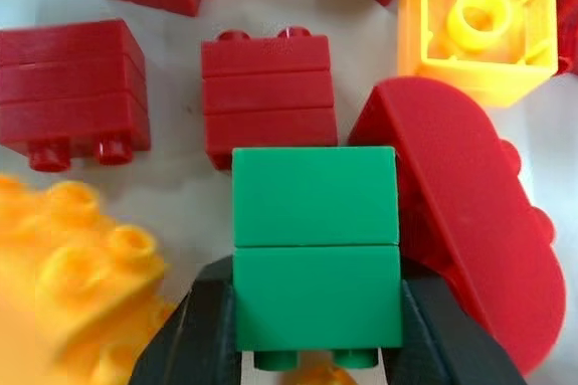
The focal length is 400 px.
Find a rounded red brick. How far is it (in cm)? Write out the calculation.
Pixel: (468, 202)
Opposite edges: (398, 78), (539, 365)
Apparent size = sqrt((539 - 398)^2 + (365 - 78)^2) = 320 px
Actual size: about 6.6 cm
Depth = focal length * actual size / apparent size = 400 * 6.6 / 320 = 8.2 cm
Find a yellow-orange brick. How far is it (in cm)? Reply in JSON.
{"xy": [66, 282], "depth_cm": 7.5}
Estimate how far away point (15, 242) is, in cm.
7.7
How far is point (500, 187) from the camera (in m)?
0.09
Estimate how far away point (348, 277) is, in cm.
7.6
